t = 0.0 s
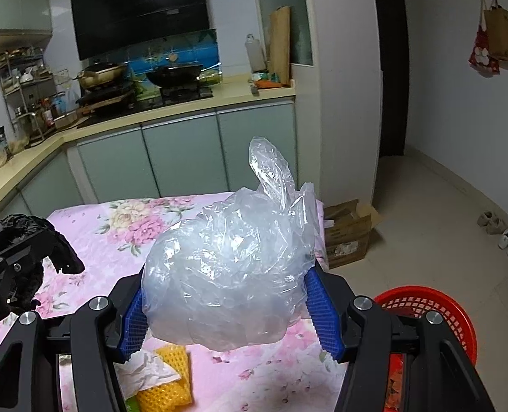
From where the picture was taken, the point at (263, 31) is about 1390 mm away.
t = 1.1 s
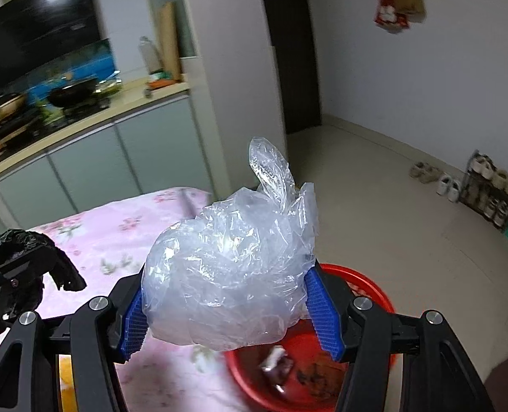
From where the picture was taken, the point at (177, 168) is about 1301 mm away.
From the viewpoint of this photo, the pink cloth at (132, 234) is 424 mm away.
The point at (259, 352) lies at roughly 319 mm from the camera.
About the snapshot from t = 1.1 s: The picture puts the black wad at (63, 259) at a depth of 152 mm.
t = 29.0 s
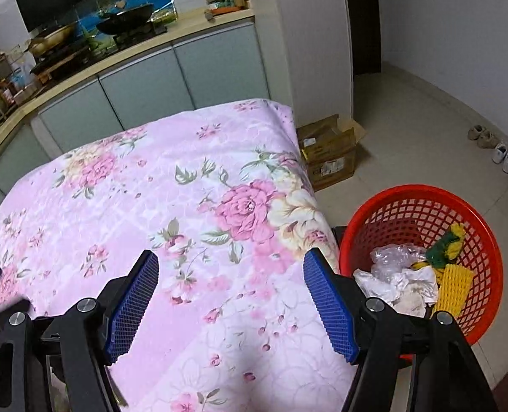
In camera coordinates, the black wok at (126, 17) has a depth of 859 mm.
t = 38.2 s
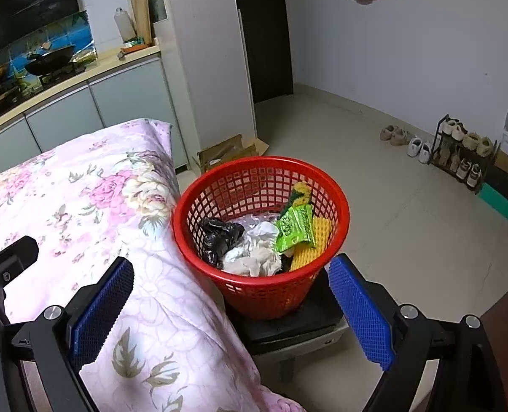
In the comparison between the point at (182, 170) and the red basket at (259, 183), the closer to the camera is the red basket at (259, 183).
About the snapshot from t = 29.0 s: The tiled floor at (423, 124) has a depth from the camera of 1372 mm.
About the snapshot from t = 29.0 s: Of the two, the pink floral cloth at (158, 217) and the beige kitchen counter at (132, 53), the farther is the beige kitchen counter.
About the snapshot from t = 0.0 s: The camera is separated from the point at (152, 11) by 1111 mm.
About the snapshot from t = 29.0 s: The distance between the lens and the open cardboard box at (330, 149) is 1053 mm.
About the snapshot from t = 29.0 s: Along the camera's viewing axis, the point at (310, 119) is 1112 mm out.
